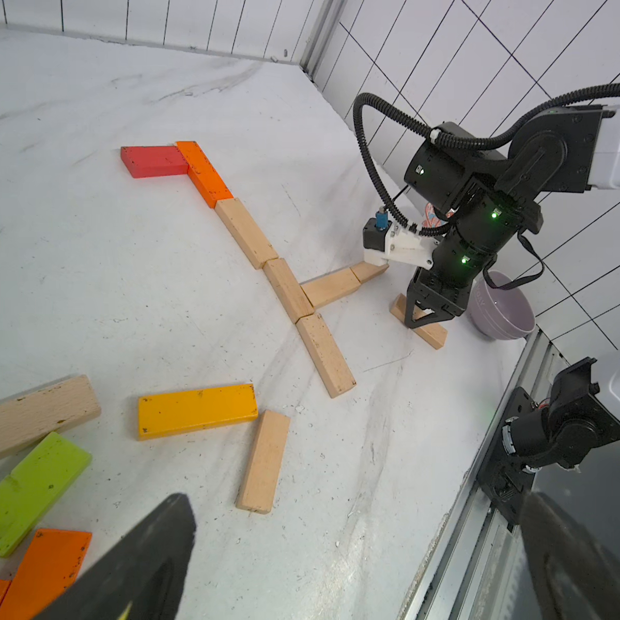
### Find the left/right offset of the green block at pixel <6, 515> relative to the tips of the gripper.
Something like 200 mm left.

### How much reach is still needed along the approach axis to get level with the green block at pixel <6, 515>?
Roughly 69 mm.

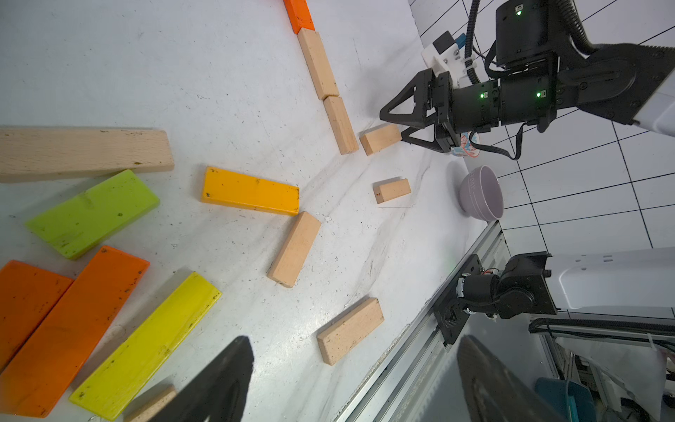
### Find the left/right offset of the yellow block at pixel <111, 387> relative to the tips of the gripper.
Something like 151 mm left.

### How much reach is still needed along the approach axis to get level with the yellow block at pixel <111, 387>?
Roughly 25 mm.

